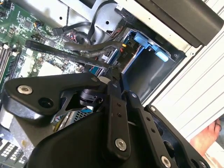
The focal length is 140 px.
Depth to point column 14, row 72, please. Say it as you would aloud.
Thirty-two centimetres

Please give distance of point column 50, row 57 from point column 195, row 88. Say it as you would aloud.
Thirty-six centimetres

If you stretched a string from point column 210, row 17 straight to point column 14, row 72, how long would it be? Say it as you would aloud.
Thirty-eight centimetres

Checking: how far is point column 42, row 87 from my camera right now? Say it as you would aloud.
Seven centimetres

